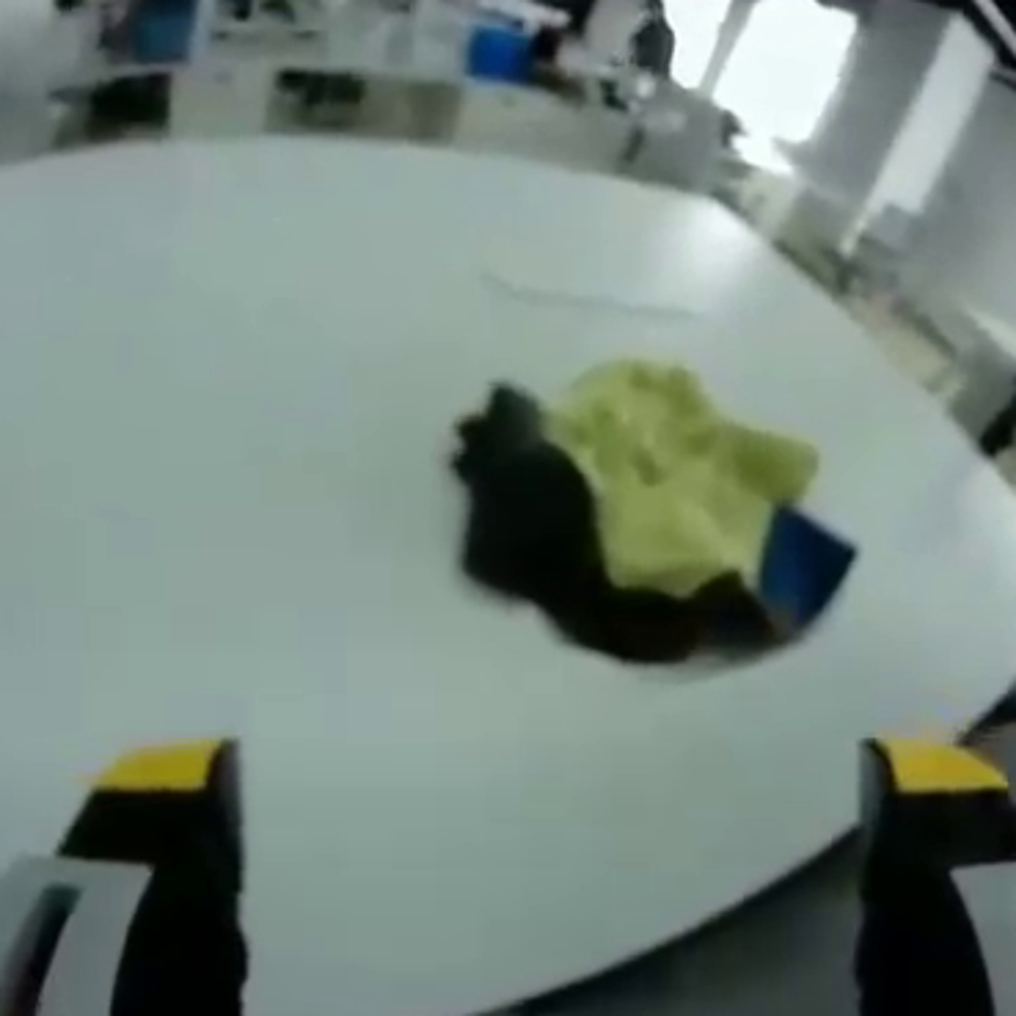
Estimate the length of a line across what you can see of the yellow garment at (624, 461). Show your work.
Real span ≈ 18.0 cm
Edges: (550, 415), (761, 545)
Apparent span = √((761 - 550)² + (545 - 415)²) = 248 px
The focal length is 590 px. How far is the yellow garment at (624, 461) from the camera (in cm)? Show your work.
Depth = focal length · real span / apparent span = 590 · 18.0 / 248 = 42.8 cm
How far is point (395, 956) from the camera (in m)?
0.19
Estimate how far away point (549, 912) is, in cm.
22.2
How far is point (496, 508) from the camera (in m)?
0.35
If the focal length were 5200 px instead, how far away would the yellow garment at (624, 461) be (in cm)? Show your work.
Depth = focal length · real span / apparent span = 5200 · 18.0 / 248 = 377.4 cm
